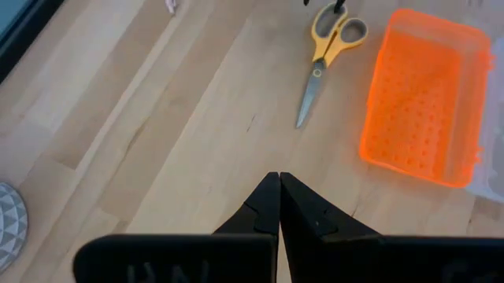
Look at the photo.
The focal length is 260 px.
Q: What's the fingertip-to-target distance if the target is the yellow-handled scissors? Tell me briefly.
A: The distance from the fingertips to the yellow-handled scissors is 12.8 inches.
